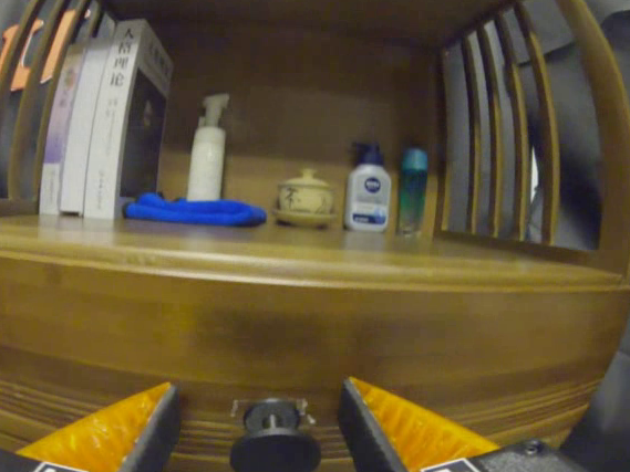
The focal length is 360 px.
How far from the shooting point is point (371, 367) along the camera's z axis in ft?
0.529

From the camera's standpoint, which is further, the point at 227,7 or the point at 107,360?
the point at 227,7

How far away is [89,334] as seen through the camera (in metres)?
0.136

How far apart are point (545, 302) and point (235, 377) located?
18.2 cm

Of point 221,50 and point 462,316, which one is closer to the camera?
point 462,316

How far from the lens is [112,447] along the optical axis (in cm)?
7.9

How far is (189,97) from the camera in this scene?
569 millimetres

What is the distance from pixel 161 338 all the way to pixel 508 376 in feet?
0.657

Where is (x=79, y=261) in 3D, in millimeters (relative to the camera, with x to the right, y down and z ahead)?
(-105, 13, 134)

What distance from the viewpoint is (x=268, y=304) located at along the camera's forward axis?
0.149 metres

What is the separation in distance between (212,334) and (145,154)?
439 mm

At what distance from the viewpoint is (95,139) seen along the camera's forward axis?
0.366 meters

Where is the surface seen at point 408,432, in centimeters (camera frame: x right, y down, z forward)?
(3.6, 7.8, 10.4)

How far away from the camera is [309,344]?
0.506 ft

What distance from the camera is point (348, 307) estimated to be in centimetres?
15.6

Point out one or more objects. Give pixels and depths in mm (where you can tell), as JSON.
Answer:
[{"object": "round dark knob", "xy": [274, 446], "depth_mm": 114}, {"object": "small lidded pot", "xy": [306, 199], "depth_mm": 531}, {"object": "lotion bottle", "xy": [369, 192], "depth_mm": 577}, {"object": "teal bottle", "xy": [413, 189], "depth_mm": 600}, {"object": "white pump bottle", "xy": [206, 154], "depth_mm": 511}, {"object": "blue cloth", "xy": [194, 210]}]

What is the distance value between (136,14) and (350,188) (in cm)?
50.6

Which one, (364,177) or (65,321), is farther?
(364,177)
